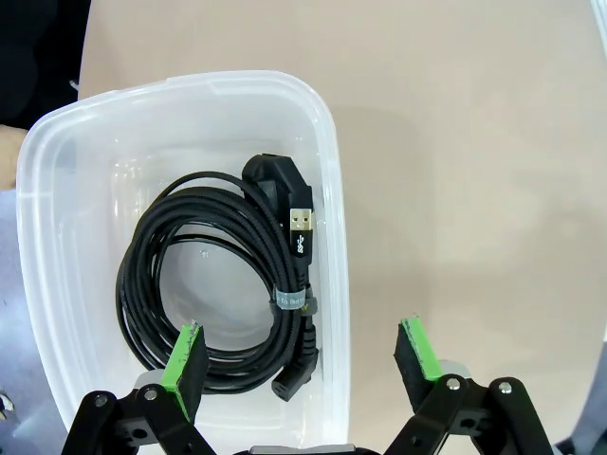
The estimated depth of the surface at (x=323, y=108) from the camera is 0.167 metres.
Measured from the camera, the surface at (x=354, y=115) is 0.276 metres away.
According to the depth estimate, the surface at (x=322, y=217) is 0.178 metres from the camera.
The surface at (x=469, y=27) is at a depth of 0.262 metres.
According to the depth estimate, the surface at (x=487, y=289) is 0.292 metres from the camera.
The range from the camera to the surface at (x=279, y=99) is 0.172 metres.
